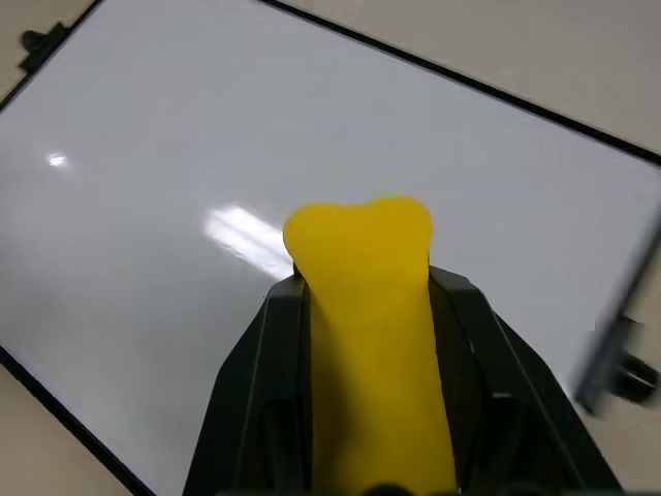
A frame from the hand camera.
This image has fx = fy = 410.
The camera depth at the eraser at (372, 332) is nine centimetres.
Depth comparison of the spot at pixel (510, 106) and the spot at pixel (402, 351): the farther is the spot at pixel (510, 106).
Between the spot at pixel (390, 64) and the spot at pixel (496, 354), the nearer to the camera turns out to be the spot at pixel (496, 354).
Along the camera's viewing axis, the spot at pixel (84, 47) is twenty-one centimetres out.
